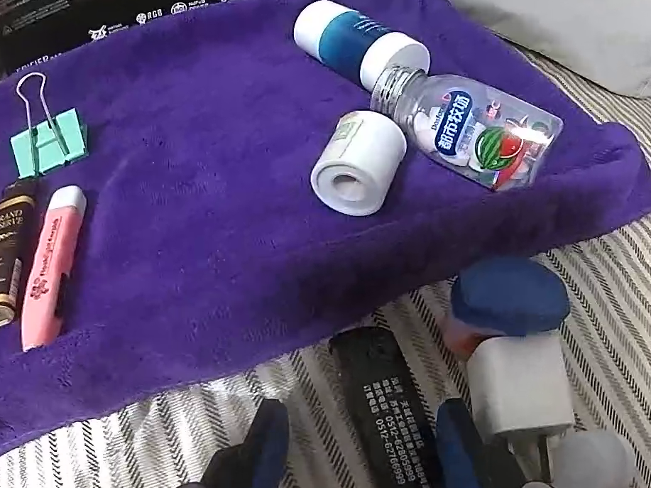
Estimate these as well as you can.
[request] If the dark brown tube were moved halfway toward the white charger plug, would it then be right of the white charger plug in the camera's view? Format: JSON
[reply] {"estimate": "no"}
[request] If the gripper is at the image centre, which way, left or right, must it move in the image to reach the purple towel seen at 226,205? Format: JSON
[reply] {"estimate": "left"}
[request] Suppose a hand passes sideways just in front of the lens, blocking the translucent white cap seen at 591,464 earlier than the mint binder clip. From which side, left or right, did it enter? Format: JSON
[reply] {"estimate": "right"}
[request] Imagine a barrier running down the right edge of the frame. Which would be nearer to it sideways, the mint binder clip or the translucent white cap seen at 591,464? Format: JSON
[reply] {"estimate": "the translucent white cap"}
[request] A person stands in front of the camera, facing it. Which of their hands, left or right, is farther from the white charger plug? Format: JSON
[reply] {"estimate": "right"}
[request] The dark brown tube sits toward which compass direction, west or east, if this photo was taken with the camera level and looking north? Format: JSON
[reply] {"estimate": "west"}
